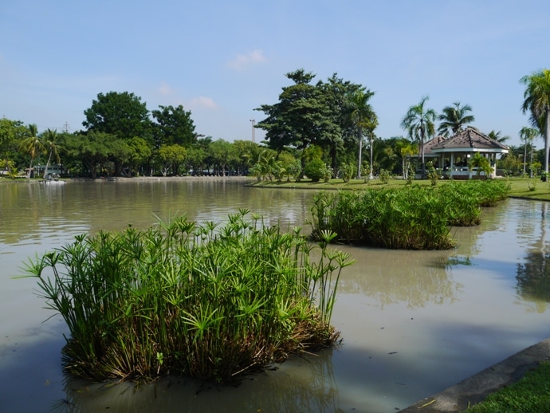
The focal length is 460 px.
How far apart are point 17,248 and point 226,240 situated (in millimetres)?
7533

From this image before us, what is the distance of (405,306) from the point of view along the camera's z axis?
6.03 m

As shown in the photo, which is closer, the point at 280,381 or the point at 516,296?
the point at 280,381

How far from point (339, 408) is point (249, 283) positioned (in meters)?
1.19

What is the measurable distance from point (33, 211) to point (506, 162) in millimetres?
58544

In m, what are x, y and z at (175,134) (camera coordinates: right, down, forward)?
(-17.32, -12.59, 79.69)

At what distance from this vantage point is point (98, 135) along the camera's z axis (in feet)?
213

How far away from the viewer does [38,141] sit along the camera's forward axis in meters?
60.6

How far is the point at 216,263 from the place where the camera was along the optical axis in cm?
385

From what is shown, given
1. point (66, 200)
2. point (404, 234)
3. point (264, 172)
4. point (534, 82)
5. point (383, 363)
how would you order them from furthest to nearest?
point (264, 172)
point (534, 82)
point (66, 200)
point (404, 234)
point (383, 363)

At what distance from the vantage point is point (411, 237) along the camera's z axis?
9.34m

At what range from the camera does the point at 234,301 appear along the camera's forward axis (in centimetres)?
371

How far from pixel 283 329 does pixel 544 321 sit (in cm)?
330

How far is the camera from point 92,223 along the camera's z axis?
1443 cm

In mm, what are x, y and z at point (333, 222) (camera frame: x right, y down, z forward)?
(1289, 360, 10047)

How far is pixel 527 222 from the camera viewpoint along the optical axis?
1448cm

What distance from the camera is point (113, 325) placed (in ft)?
12.7

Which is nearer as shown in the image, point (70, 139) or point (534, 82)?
point (534, 82)

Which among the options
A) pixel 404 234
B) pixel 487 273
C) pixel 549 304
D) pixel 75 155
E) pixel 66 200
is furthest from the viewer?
pixel 75 155

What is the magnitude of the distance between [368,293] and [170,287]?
3607mm

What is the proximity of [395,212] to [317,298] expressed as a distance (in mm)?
3830

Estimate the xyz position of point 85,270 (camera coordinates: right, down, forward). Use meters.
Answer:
(-1.81, 0.61, 4.37)

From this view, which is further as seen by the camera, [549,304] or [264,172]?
[264,172]
